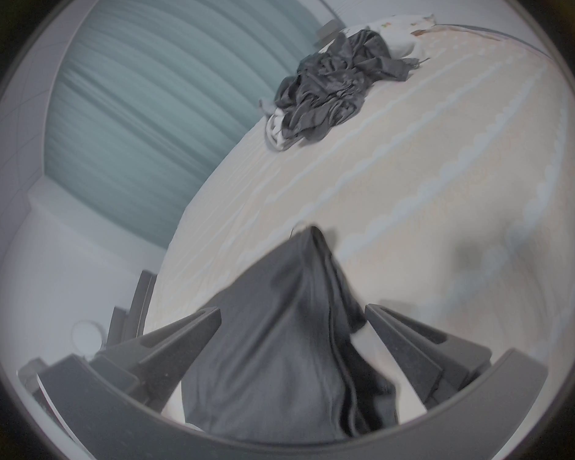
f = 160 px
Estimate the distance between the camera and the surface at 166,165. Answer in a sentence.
I'd say 1322mm.
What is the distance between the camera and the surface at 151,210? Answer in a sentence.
The depth is 1649mm.
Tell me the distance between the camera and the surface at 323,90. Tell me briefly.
231mm from the camera.
